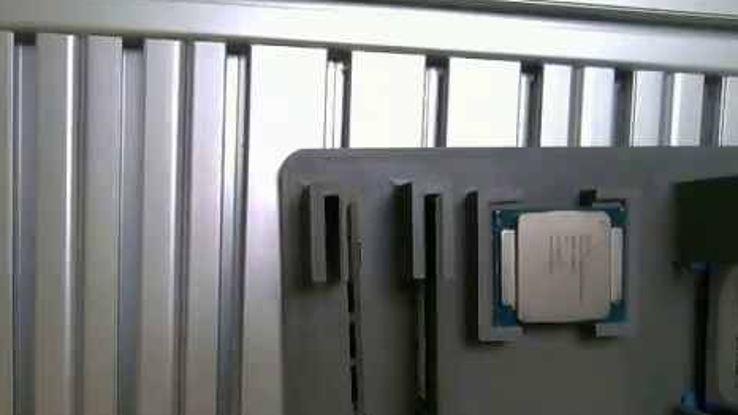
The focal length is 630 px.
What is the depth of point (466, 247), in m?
0.25
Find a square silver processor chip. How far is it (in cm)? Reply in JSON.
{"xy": [558, 277], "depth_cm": 23.8}
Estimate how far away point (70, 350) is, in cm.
24.2
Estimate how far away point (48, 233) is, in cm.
23.9
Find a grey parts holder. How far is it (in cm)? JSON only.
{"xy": [547, 409], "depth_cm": 25.6}
